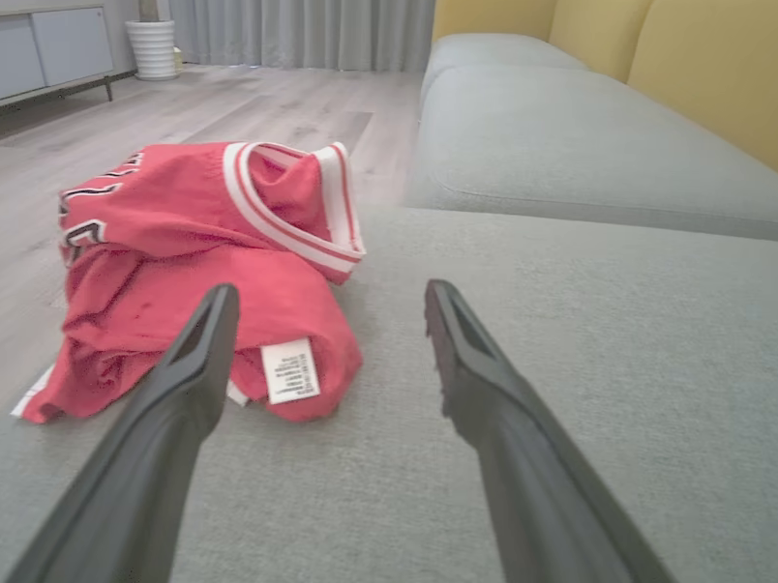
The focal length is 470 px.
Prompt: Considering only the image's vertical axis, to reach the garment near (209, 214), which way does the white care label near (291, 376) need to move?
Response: up

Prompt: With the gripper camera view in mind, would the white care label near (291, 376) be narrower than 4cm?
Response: yes

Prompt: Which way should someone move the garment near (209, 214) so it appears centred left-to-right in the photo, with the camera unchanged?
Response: right

